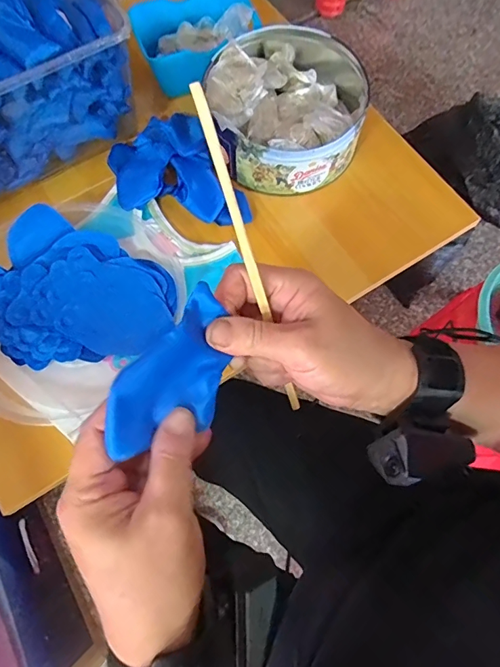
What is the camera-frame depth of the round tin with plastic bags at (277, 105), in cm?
51.9
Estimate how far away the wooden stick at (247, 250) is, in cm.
25.7
